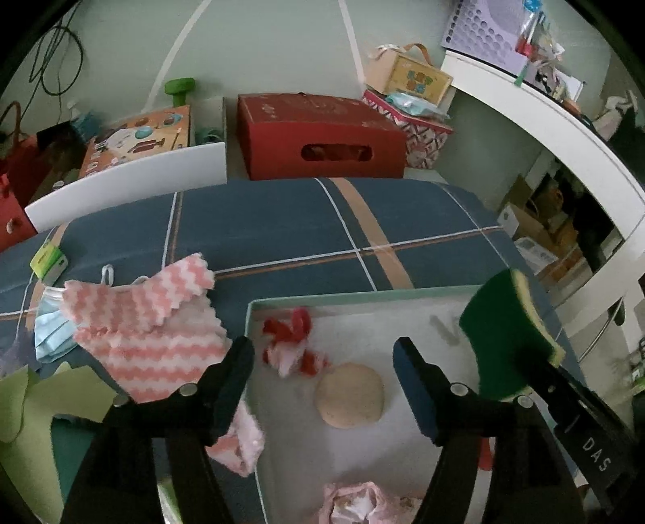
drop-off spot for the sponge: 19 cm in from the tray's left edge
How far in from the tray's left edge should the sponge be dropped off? It should be dropped off 19 cm in from the tray's left edge.
How far back from the lens is the beige round puff at (350, 399)? Answer in centimetres. Leave out the unit. 15.7
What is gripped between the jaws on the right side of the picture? It is a green and yellow scrubbing sponge.
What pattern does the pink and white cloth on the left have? It has wavy zigzag stripes in pink and white.
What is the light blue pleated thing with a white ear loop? A disposable face mask
